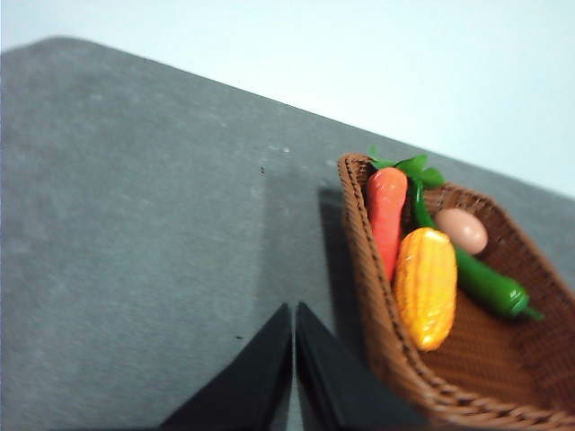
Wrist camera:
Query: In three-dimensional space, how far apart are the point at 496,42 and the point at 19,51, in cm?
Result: My estimate is 72.4 centimeters.
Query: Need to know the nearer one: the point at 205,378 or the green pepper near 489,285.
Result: Going with the point at 205,378.
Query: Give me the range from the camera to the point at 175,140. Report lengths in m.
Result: Around 0.479 meters.
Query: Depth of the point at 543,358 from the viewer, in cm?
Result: Roughly 32.2 centimeters from the viewpoint.
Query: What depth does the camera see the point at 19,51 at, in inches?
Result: About 21.4 inches from the camera.
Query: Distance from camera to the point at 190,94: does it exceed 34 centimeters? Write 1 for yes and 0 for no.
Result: 1
